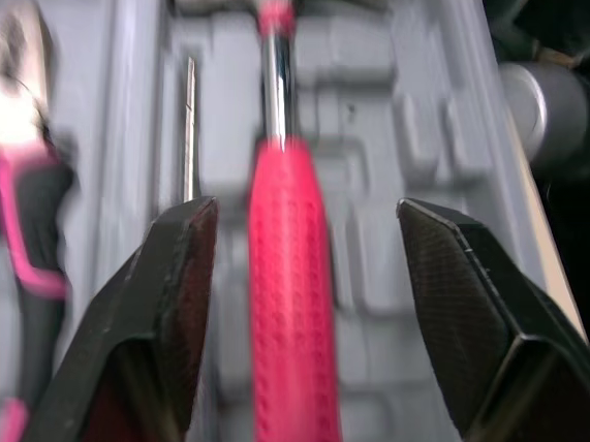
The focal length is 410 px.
Of pixel 86,23 and pixel 90,213, the shallower in depth is pixel 90,213.
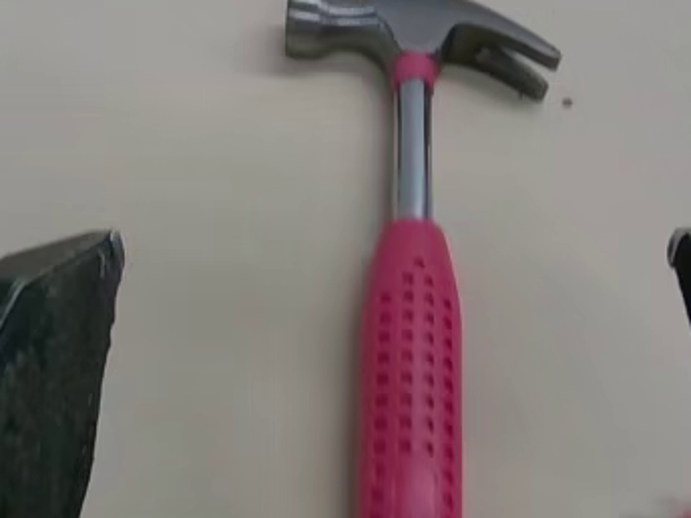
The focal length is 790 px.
Of pixel 7,412 and pixel 402,344, the shallower in depth is pixel 7,412.
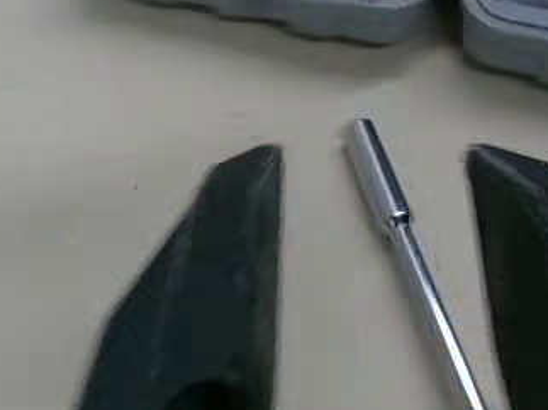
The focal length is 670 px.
Of pixel 494,287 and pixel 401,337, the shallower in depth is pixel 494,287.
